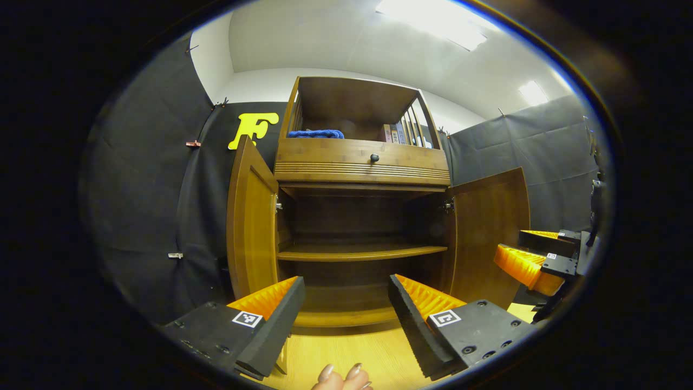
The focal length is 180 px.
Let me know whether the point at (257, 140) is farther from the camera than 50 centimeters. yep
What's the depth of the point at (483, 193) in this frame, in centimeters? 33.5 centimeters
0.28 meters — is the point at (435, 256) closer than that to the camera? nope
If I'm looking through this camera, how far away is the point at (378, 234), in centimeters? 75.0 centimeters
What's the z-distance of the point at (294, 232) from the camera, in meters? 0.684 meters
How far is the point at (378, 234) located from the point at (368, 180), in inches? 16.7 inches
